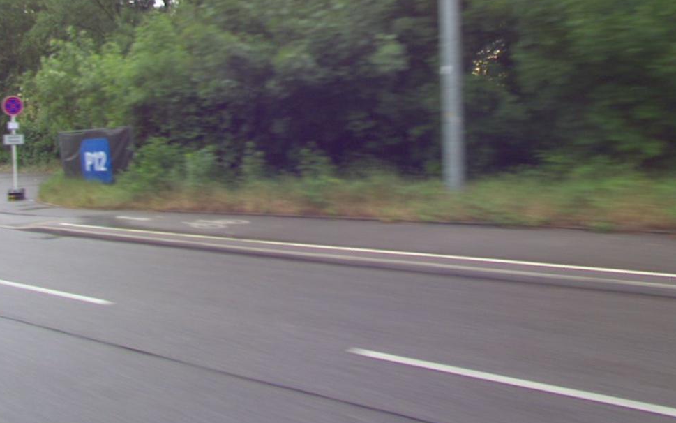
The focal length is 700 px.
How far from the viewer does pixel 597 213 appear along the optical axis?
10.4m

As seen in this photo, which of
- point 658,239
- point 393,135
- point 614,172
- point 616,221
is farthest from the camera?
point 393,135

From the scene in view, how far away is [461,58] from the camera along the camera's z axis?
12.3 metres

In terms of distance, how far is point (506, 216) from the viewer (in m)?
11.1

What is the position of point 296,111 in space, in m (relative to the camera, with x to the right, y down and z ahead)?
(-0.95, -2.18, 15.47)

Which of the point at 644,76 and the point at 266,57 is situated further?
the point at 266,57

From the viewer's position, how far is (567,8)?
1155 centimetres

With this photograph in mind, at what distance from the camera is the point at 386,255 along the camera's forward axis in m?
9.44

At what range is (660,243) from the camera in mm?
9250

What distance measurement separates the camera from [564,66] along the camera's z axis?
1177 cm

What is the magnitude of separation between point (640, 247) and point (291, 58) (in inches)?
267

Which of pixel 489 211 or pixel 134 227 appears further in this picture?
pixel 134 227

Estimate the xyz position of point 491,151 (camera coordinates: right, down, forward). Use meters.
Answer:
(2.98, -1.16, 13.91)

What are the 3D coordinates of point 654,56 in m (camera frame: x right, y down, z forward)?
(5.31, -2.55, 12.02)

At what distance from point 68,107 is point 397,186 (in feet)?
48.4

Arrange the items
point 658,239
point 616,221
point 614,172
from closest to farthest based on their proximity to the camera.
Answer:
1. point 658,239
2. point 616,221
3. point 614,172

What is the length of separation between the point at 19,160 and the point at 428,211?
121 feet

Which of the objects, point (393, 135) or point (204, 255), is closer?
point (204, 255)

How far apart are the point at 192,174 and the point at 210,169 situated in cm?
201

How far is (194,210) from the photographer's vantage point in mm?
15175

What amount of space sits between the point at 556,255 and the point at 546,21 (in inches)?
176

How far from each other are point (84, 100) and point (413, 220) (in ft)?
48.8

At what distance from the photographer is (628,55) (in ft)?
37.0
